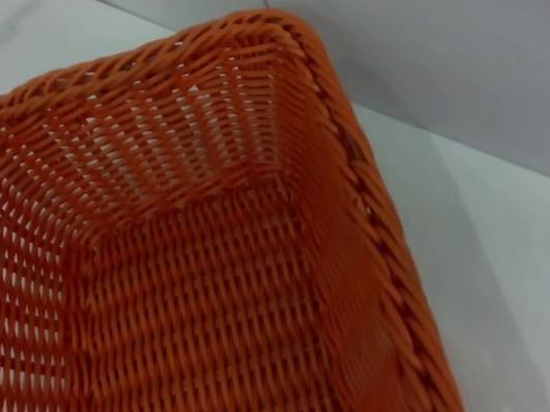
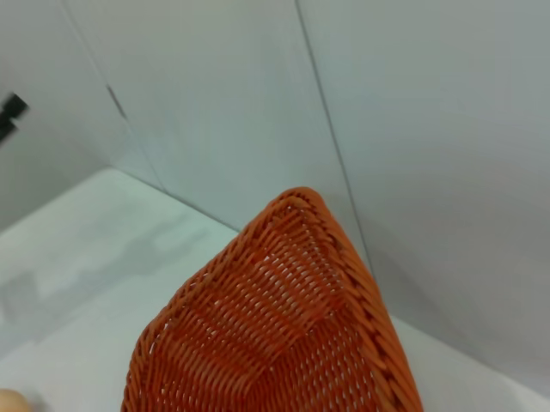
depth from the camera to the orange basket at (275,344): 418 mm
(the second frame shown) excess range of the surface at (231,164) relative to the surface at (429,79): 242 mm
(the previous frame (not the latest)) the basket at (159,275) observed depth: 333 mm
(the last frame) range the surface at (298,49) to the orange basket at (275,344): 230 mm
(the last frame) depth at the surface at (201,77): 436 mm
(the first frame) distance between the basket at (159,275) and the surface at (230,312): 49 mm
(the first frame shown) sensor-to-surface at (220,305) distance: 312 mm
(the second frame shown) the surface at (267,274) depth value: 410 mm
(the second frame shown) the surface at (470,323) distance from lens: 364 mm
